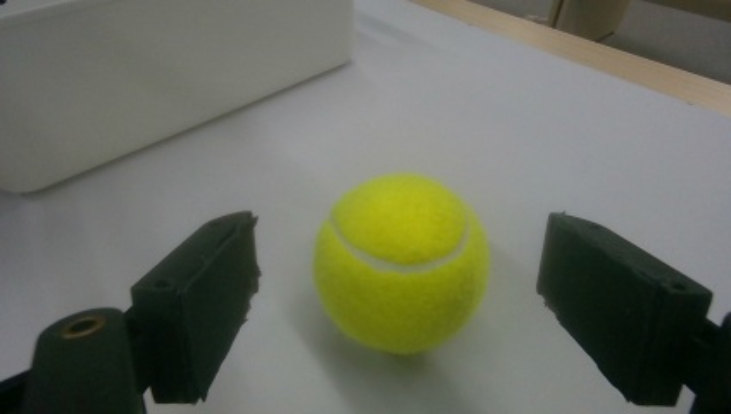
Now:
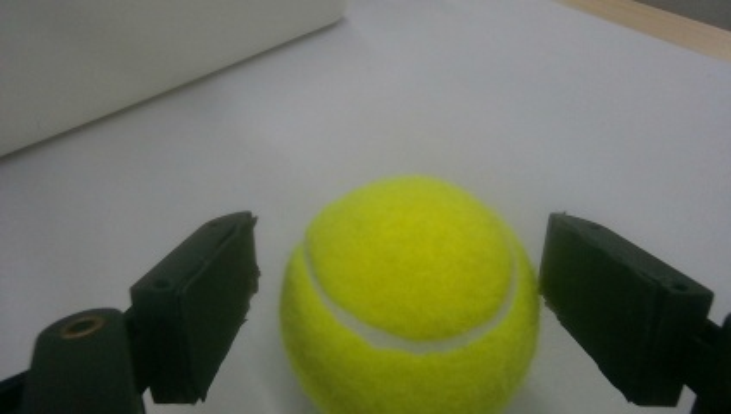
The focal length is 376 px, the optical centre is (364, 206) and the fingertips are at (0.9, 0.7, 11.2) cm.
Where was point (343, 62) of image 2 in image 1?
[351, 97]
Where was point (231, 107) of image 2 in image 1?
[260, 132]
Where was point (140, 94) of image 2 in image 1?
[186, 123]
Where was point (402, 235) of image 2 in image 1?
[394, 204]
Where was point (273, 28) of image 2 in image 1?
[293, 70]
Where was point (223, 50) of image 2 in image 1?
[253, 88]
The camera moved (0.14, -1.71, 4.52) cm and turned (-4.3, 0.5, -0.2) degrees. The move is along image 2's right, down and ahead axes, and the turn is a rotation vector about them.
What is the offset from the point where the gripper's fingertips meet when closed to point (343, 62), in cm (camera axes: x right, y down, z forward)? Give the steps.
Same point in image 1: (351, 97)
Lens distortion: small
With the camera's turn undone = (351, 97) rotated by (4.3, -0.5, 0.2) degrees = (348, 66)
Disparity in x = 348 - 343 = 5 px, too small to triangulate
Estimated depth: about 23.8 cm
Right of the camera = (x - centre x) * depth / focal length = (343 - 364) * 23.8 / 376 = -1.3 cm
Down from the camera = (y - centre y) * depth / focal length = (62 - 206) * 23.8 / 376 = -9.1 cm
Offset = (right, down, depth) - fingertips = (-1.3, -9.1, 23.8) - (0.9, 0.7, 11.2) = (-2.2, -9.8, 12.6) cm
Between the fingers? no
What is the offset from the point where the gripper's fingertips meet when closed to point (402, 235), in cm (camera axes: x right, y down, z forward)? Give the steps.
Same point in image 1: (394, 204)
Lens distortion: small
With the camera's turn undone = (394, 204) rotated by (4.3, -0.5, 0.2) degrees = (391, 176)
Disparity in y = 176 - 235 = -59 px
Pixels from centre = 176 - 206 = -30 px
Depth = (focal length * move down - pixels from centre * move ahead) / disparity = (376 * (-1.71) - (-30) * 4.52) / (-59) = (-642.96 - (-135.6)) / (-59) = -507.36 / (-59) = 8.6 cm
Right of the camera = (x - centre x) * depth / focal length = (402 - 364) * 8.6 / 376 = 0.9 cm
Down from the camera = (y - centre y) * depth / focal length = (235 - 206) * 8.6 / 376 = 0.7 cm
Offset = (right, down, depth) - fingertips = (0.9, 0.7, 8.6) - (0.9, 0.7, 11.2) = (0.0, 0.0, -2.6) cm
Between the fingers? maybe
